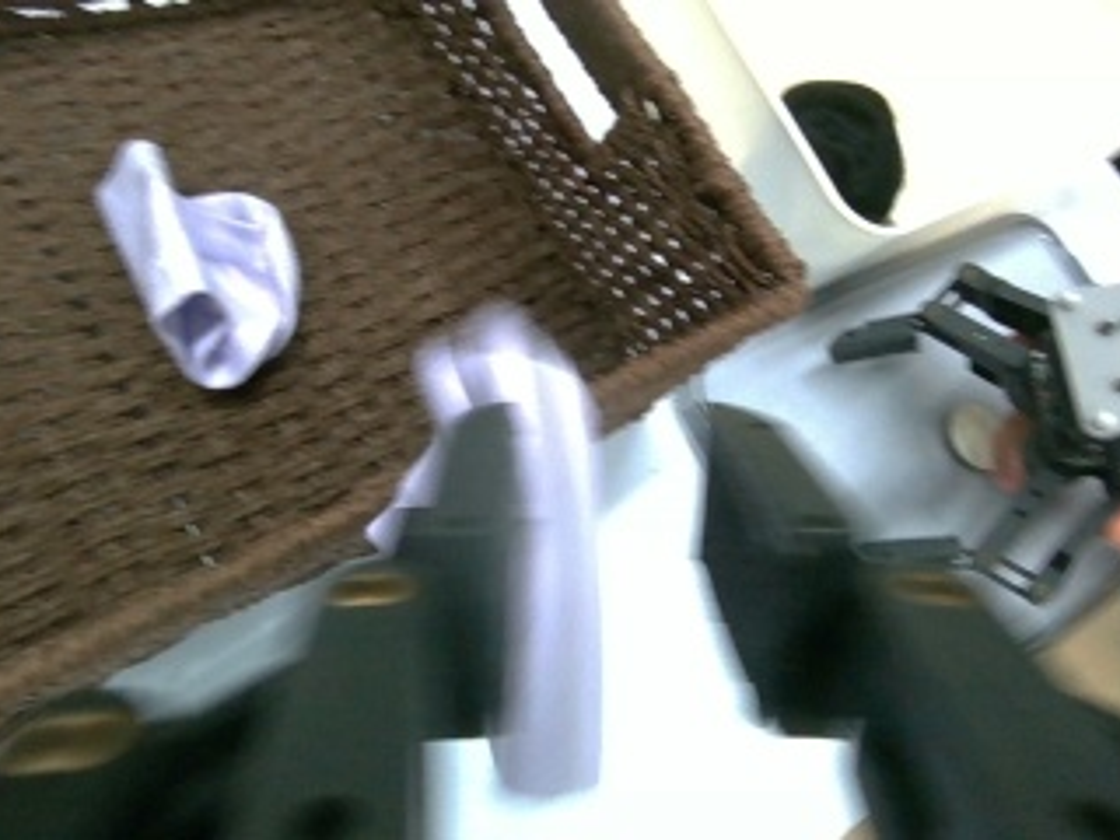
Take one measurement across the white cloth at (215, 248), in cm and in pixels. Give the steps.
Physical size ~ 5.8 cm
Opposite edges: (133, 285), (280, 220)
Apparent size = sqrt((280 - 133)**2 + (285 - 220)**2) = 161 px
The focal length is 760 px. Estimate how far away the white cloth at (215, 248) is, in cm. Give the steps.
Depth = focal length * physical size / apparent size = 760 * 5.8 / 161 = 27.4 cm
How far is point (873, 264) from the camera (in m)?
0.408
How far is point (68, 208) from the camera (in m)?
0.293
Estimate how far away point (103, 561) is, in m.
0.257
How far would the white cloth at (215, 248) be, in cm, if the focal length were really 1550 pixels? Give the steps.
Depth = focal length * physical size / apparent size = 1550 * 5.8 / 161 = 55.8 cm
